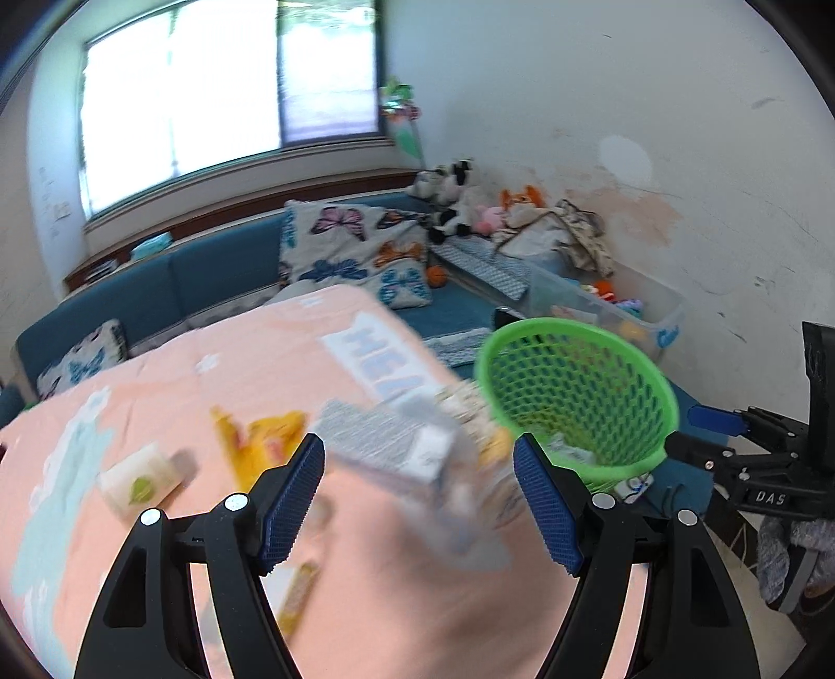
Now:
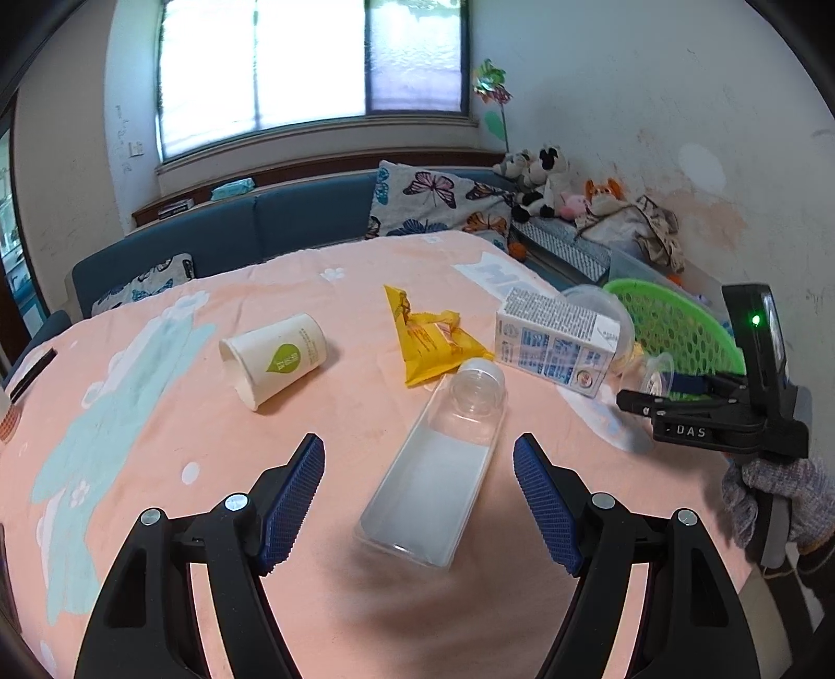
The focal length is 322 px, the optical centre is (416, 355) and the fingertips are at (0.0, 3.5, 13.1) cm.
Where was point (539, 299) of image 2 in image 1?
[352, 414]
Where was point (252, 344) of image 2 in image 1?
[115, 481]
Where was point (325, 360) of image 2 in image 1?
[183, 478]
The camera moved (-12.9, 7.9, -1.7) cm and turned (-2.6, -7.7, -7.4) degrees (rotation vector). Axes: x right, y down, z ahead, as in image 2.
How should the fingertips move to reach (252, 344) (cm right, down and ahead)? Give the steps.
In image 1: (115, 481)
Lens distortion: too large to triangulate
Depth by eye ≈ 23.1 cm
Right of the camera ≈ -13.0 cm
Down from the camera ≈ -0.9 cm
From the fingertips = (right, down, depth) - fingertips = (-13.0, -0.9, 23.1) - (0.0, 3.5, 13.1) = (-13.0, -4.4, 10.0) cm
If I closed now, would that point be between the fingertips? no
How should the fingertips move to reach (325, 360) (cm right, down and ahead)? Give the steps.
In image 1: (183, 478)
Lens distortion: too large to triangulate
Depth by eye ≈ 31.0 cm
Right of the camera ≈ -9.1 cm
Down from the camera ≈ 0.5 cm
From the fingertips = (right, down, depth) - fingertips = (-9.1, 0.5, 31.0) - (0.0, 3.5, 13.1) = (-9.1, -3.0, 17.9) cm
If I closed now, would that point be between the fingertips? no
